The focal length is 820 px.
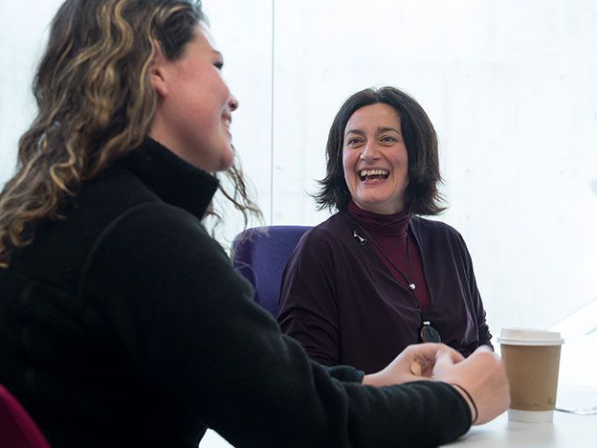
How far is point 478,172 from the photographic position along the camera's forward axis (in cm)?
374

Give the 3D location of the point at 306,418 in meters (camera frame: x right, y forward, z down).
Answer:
(0.01, 0.88, 0.21)

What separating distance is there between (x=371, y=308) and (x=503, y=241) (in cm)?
191

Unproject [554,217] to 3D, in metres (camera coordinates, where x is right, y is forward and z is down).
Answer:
(1.20, 3.82, -0.03)

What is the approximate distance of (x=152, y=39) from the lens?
1075 millimetres

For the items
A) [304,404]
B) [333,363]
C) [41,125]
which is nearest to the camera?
[304,404]

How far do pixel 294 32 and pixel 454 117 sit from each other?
0.84 meters

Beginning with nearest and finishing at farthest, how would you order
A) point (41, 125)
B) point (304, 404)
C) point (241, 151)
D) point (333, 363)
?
point (304, 404), point (41, 125), point (333, 363), point (241, 151)

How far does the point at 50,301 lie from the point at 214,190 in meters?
0.26

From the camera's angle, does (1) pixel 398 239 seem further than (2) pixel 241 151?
No

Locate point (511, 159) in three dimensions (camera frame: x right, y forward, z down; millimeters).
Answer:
(984, 3776, -299)

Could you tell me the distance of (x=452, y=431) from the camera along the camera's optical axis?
1.01 m

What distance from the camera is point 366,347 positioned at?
199cm

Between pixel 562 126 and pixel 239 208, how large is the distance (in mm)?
2790

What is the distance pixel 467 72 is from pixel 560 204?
76 cm

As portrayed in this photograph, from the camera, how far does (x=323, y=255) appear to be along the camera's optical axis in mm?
2085

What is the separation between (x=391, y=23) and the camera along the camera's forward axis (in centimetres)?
356

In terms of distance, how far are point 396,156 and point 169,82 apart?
4.40 ft

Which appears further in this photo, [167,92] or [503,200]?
[503,200]

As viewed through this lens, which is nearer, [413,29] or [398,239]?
[398,239]

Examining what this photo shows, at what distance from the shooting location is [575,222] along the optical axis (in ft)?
12.6

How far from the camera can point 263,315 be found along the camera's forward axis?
902 mm

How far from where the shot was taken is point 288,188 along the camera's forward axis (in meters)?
3.48
